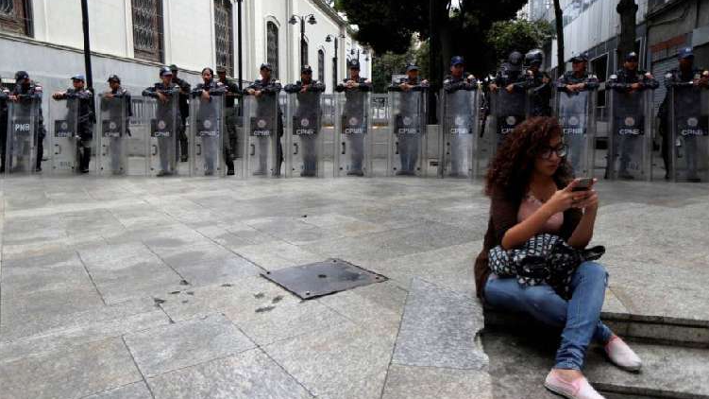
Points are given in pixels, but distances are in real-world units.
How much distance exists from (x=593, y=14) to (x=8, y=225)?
82.4 feet

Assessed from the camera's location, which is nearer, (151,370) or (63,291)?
(151,370)

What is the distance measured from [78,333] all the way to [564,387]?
8.78 feet

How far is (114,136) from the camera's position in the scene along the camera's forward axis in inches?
477

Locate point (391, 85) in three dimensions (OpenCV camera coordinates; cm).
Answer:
(66, -203, 1085)

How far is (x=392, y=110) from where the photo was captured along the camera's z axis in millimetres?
11092

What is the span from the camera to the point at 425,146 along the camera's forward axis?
1122 centimetres

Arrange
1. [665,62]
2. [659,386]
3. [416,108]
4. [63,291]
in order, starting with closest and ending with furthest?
[659,386]
[63,291]
[416,108]
[665,62]

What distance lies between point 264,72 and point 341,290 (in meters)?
7.75

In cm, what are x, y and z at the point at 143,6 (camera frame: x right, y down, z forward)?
(-792, -727, 2272)

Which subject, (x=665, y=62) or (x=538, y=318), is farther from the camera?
(x=665, y=62)

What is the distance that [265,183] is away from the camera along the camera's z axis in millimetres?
10455

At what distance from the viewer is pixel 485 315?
3495 millimetres

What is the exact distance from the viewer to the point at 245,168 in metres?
11.6

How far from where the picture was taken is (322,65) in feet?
172

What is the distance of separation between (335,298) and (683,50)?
8.44 metres

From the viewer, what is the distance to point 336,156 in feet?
37.2

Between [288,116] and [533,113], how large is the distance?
4.40 metres

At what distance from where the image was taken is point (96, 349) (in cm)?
328

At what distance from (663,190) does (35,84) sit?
11.9 meters

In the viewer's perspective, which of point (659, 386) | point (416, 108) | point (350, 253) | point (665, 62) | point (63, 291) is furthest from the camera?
point (665, 62)

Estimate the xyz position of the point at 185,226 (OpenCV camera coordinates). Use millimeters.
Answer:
(-1881, 299, 6722)

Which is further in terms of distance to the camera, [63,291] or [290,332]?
[63,291]
